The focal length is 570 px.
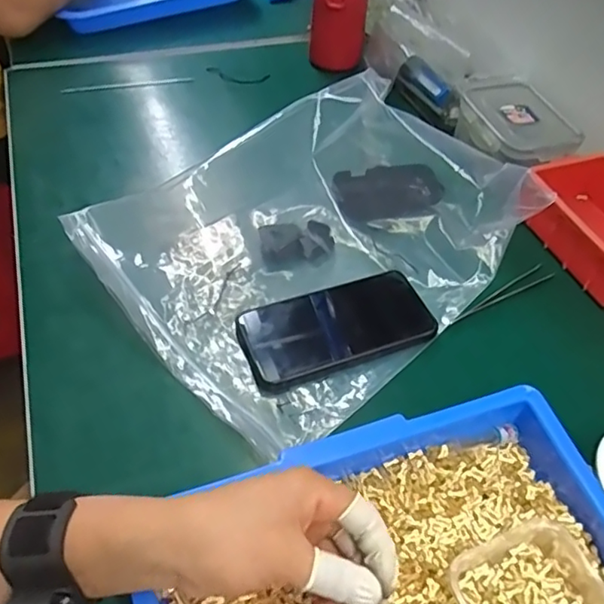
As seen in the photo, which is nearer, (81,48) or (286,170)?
(286,170)

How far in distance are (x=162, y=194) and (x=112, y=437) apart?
217 millimetres

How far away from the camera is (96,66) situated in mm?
734

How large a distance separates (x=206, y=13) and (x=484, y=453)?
29.20 inches

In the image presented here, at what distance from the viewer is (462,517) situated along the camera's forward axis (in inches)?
14.99

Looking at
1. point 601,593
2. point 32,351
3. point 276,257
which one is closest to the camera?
point 601,593

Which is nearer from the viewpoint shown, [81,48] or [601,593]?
[601,593]

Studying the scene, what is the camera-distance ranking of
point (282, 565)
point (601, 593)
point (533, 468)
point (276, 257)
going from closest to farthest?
point (282, 565), point (601, 593), point (533, 468), point (276, 257)

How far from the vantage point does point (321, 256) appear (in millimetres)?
533

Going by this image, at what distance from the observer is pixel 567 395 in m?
0.506

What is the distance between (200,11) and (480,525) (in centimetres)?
78.3

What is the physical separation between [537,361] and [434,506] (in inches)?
7.68

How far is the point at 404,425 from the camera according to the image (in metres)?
0.383

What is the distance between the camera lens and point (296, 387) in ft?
1.461

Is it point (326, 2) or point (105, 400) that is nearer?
point (105, 400)

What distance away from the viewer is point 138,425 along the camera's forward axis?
1.381 ft

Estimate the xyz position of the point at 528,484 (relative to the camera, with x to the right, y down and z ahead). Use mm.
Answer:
(155, 125, 390)

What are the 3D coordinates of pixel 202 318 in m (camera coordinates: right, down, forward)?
(-0.083, 0.014, 0.477)

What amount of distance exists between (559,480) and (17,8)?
0.844m

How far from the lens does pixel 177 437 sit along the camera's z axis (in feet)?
1.355

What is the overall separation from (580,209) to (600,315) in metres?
0.135

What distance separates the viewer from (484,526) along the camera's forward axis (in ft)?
1.242

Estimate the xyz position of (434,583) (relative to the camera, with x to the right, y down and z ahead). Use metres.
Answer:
(0.081, 0.172, 0.349)
